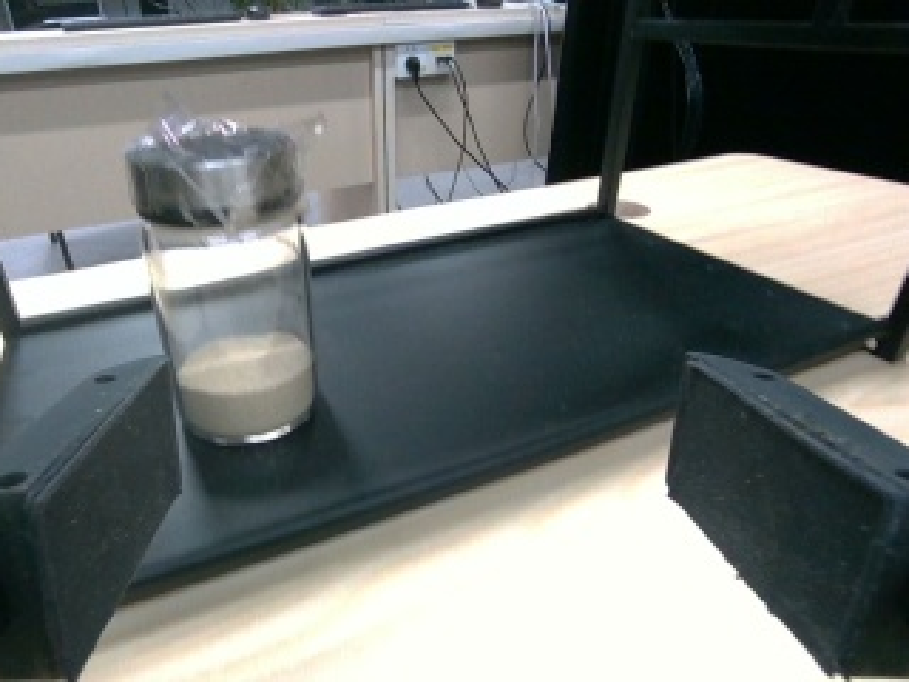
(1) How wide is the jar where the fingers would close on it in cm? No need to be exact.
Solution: About 5 centimetres.
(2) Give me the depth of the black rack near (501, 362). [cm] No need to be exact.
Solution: About 28 centimetres.
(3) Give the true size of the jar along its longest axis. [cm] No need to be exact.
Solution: About 11 centimetres.
